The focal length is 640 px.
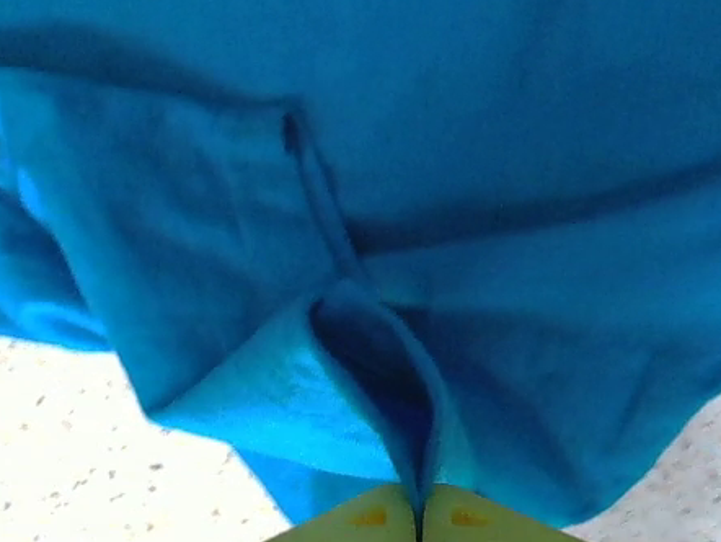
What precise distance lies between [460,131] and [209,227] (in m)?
0.074

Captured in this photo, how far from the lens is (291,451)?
0.157 meters

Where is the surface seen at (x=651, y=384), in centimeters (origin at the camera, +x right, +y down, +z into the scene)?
(7.9, 3.1, 16.6)

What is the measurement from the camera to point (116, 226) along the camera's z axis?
18.0 centimetres

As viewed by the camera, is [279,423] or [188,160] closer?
[279,423]

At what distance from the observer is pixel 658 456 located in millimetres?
167

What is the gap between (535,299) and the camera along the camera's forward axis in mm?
170

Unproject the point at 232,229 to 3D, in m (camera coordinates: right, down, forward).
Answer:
(-0.035, -0.011, 0.181)

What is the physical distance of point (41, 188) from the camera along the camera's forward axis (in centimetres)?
17.8

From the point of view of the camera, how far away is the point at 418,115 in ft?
0.550

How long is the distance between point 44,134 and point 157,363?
0.068m

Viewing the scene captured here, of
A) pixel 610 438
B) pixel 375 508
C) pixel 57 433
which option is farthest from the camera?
pixel 57 433

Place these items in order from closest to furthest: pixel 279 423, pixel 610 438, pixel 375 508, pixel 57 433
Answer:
pixel 375 508
pixel 279 423
pixel 610 438
pixel 57 433

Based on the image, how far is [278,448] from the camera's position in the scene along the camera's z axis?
6.19 inches

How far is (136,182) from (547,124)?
0.112 meters

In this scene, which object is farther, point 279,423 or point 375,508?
point 279,423

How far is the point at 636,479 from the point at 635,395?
23mm

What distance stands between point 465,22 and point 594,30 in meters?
0.032

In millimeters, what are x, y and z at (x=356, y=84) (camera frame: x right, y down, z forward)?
(-1, -49, 169)

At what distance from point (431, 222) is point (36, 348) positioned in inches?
5.45

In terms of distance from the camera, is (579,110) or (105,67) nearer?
(579,110)

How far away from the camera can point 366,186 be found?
0.175 metres

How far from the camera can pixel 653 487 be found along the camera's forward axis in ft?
0.593
